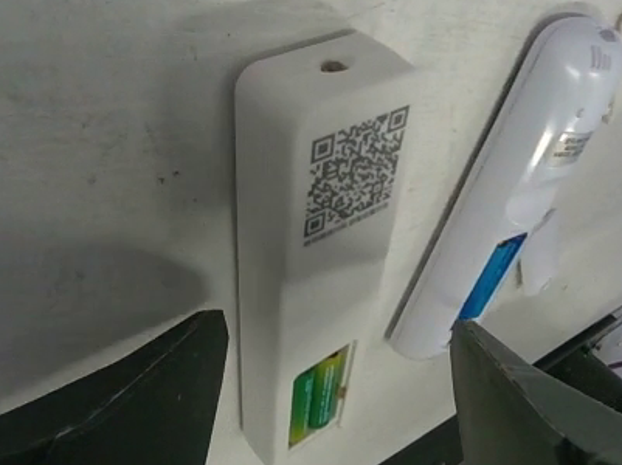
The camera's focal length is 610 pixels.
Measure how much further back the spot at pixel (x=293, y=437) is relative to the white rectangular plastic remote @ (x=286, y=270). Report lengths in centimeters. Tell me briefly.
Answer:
Roughly 6.7 centimeters farther from the camera.
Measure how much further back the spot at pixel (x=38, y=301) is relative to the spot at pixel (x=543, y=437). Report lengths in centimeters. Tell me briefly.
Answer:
Roughly 5.0 centimeters farther from the camera.
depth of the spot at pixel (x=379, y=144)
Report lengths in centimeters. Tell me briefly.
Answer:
The spot at pixel (x=379, y=144) sits about 12.6 centimeters away.
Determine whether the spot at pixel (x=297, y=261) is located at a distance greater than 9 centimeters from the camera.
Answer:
yes
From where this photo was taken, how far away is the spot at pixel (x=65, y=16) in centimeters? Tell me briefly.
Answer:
It's roughly 9.4 centimeters from the lens.
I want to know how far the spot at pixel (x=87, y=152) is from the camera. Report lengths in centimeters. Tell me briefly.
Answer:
Maybe 11.0 centimeters.
